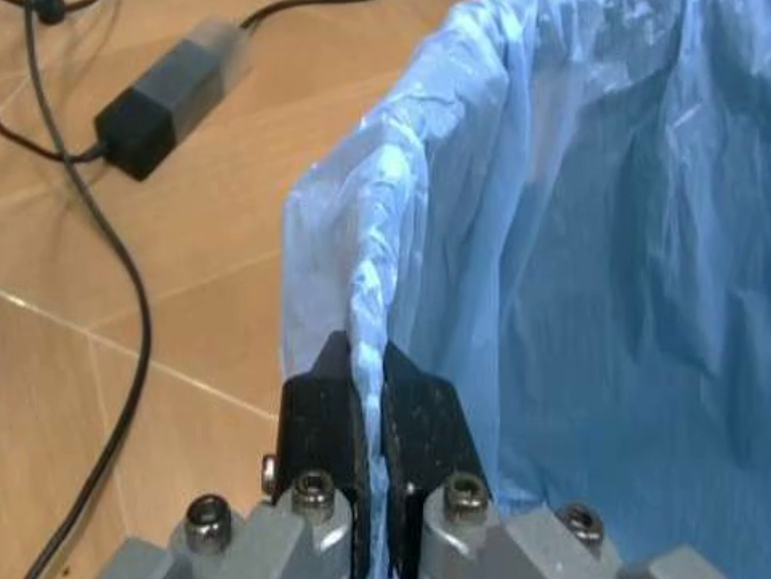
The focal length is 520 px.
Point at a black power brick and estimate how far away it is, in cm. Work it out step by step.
Pixel: (173, 97)
Edge pixels: (107, 161), (237, 26)
Size in pixels = sqrt((237 - 107)^2 + (161 - 26)^2) = 187 px
Physical size: about 18.5 cm
Distance = focal length * physical size / size in pixels = 520 * 18.5 / 187 = 51.4 cm
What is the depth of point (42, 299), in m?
0.408
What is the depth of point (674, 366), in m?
0.188
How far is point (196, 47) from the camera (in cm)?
51.3
